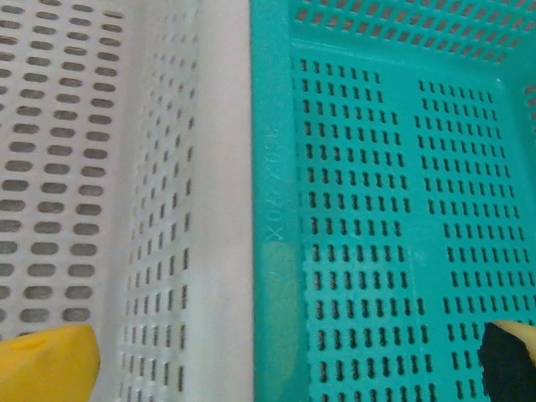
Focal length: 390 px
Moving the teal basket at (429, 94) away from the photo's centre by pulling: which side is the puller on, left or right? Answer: Right.
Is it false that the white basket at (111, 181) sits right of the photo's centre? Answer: Yes.
